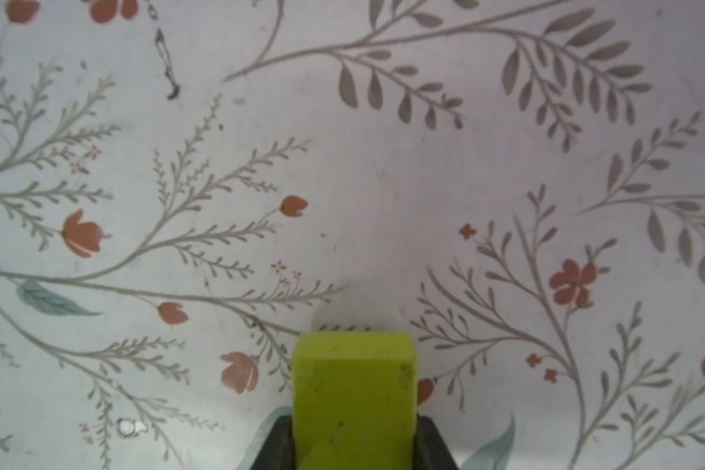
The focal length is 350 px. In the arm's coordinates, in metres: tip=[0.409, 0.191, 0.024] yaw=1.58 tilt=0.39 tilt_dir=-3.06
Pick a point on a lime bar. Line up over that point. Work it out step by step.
Lime bar: pixel (353, 369)
Going straight down, the gripper lands at: (351, 437)
Gap right in the image: about 0.001 m
Gap up in the image: about 0.022 m
Image right, in the arm's axes = (cos(yaw), sin(yaw)) = (cos(1.58), sin(1.58)) = (-0.009, 1.000)
Image up, in the arm's axes = (-sin(yaw), cos(yaw)) = (-1.000, -0.009)
Move = gap right * image right + gap up * image up = 0.001 * (-0.009, 1.000) + 0.022 * (-1.000, -0.009) = (-0.022, 0.001) m
Goal = tip + move = (0.409, 0.191) + (-0.022, 0.001) = (0.387, 0.192) m
Length of the move = sqrt((-0.022)^2 + 0.001^2) = 0.022 m
Lined up to begin with (within 0.02 m)? 0.022 >= 0.02, so no
